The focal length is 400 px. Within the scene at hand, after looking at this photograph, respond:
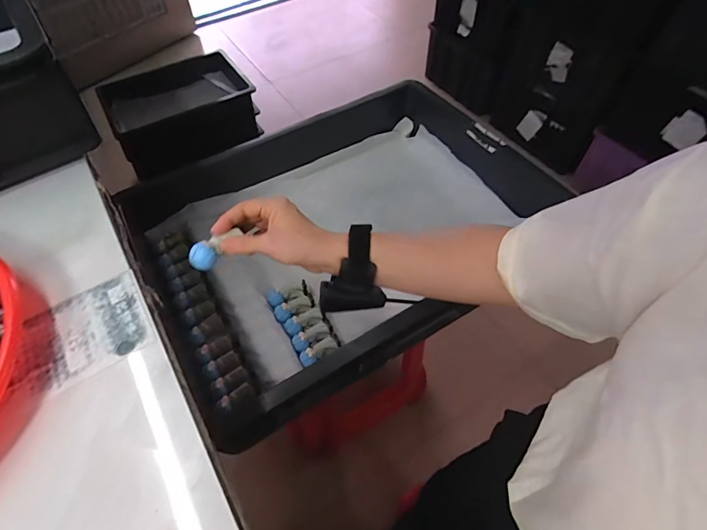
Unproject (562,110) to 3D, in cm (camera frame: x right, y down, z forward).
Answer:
(66.5, -49.8, 131.0)

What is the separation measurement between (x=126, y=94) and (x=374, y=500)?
1.41m

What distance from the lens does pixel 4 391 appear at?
0.930ft

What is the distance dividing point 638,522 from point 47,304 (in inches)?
16.86

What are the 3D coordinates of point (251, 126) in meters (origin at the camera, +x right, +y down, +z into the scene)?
(-0.347, -0.471, 1.308)

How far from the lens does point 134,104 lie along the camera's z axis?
130.7cm

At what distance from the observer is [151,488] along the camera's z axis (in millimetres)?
260

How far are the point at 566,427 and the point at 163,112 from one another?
58.10 inches

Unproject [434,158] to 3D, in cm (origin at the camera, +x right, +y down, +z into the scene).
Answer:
(15.4, -20.8, 77.6)

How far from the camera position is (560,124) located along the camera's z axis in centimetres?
135.3

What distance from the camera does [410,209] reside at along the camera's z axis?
0.75 m

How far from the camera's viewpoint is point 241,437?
19.95 inches

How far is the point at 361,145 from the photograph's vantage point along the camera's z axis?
0.79 m

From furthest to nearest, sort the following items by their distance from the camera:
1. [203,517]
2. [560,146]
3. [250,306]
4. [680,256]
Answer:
1. [560,146]
2. [250,306]
3. [203,517]
4. [680,256]

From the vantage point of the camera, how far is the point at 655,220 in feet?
0.70

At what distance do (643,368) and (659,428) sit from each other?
2.9cm

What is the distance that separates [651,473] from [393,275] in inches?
9.38

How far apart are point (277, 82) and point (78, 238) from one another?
165.8cm

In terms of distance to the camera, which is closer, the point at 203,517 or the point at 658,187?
the point at 658,187

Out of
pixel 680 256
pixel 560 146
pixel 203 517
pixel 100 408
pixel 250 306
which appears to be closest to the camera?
pixel 680 256

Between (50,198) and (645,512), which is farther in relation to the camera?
(50,198)

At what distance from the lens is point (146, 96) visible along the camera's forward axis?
51.73 inches

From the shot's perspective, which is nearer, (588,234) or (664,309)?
(664,309)
